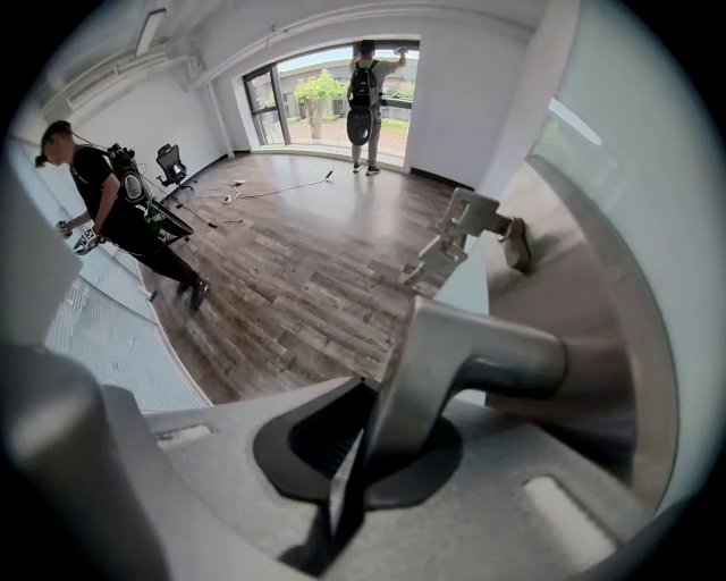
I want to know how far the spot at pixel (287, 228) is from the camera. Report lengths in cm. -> 148.1 cm
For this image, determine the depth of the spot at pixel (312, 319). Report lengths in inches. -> 42.3 in
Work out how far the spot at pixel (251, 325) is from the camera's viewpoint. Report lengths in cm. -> 102.7 cm
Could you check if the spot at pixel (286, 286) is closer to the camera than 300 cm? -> Yes
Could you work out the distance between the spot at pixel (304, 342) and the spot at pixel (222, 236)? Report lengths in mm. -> 1478 mm
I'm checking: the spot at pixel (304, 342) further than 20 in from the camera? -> Yes
